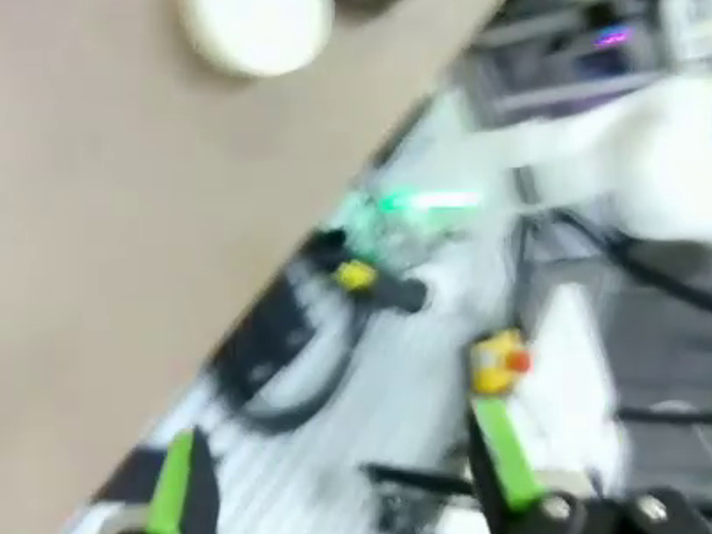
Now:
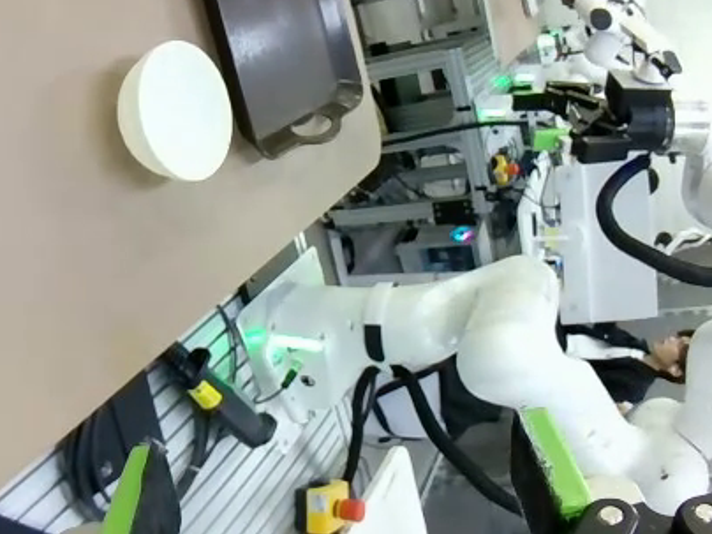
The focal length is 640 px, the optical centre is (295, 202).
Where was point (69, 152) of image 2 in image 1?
[143, 73]
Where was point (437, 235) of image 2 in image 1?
[589, 40]
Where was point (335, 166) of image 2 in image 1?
[453, 6]
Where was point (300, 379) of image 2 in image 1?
[452, 237]
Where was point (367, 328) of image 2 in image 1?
[517, 172]
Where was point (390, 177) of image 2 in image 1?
out of view
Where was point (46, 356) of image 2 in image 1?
[161, 293]
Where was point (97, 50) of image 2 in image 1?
out of view
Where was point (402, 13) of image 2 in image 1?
out of view
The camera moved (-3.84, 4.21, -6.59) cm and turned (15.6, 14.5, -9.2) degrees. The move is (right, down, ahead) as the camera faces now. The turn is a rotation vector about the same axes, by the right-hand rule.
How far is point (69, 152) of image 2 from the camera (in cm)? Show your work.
In image 1: (143, 73)
Lens distortion: too large to triangulate
Depth: about 51.0 cm
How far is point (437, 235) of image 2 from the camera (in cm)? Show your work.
In image 1: (589, 40)
Lens distortion: too large to triangulate
Depth: about 286.3 cm
